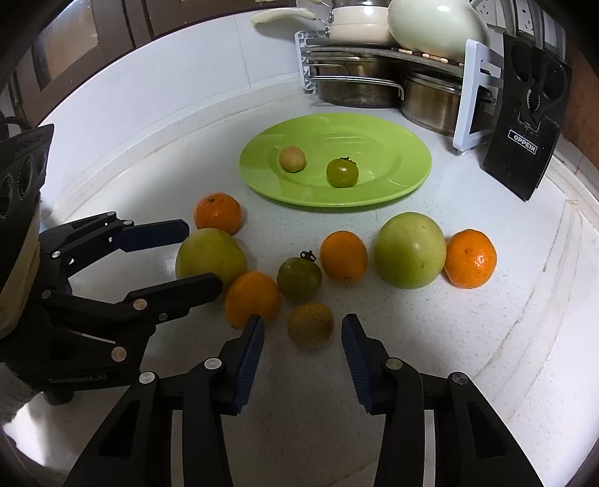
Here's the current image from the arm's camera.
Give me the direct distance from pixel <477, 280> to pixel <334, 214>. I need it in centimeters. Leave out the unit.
12.8
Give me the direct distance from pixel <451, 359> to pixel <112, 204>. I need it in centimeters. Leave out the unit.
48.5
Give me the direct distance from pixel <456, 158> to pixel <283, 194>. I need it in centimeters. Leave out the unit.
24.3
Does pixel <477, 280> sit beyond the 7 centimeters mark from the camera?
yes
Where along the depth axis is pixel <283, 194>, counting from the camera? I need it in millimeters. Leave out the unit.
196
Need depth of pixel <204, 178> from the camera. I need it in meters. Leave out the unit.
0.270
